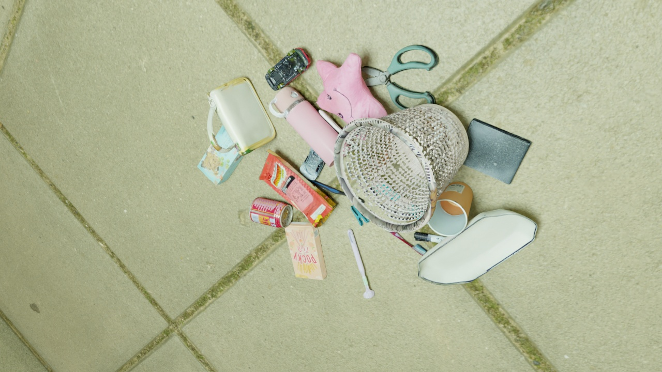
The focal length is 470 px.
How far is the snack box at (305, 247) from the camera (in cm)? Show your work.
Edges: (299, 222), (313, 279)
Physical size across the view ≈ 15.2 cm
Size in the image = √((313 - 299)² + (279 - 222)²) = 59 px
Distance = focal length · physical size / size in the image = 470 · 15.2 / 59 = 121.1 cm
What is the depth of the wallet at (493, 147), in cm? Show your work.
Edges: (467, 131), (524, 156)
Physical size across the view ≈ 12.3 cm
Size in the image = √((524 - 467)² + (156 - 131)²) = 62 px
Distance = focal length · physical size / size in the image = 470 · 12.3 / 62 = 93.2 cm
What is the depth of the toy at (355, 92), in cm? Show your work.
Edges: (317, 105), (382, 105)
Physical size across the view ≈ 13.7 cm
Size in the image = 382 - 317 = 65 px
Distance = focal length · physical size / size in the image = 470 · 13.7 / 65 = 99.1 cm
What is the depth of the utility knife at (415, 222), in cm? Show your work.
Edges: (368, 216), (443, 189)
Physical size across the view ≈ 17.8 cm
Size in the image = √((443 - 368)² + (216 - 189)²) = 80 px
Distance = focal length · physical size / size in the image = 470 · 17.8 / 80 = 104.6 cm
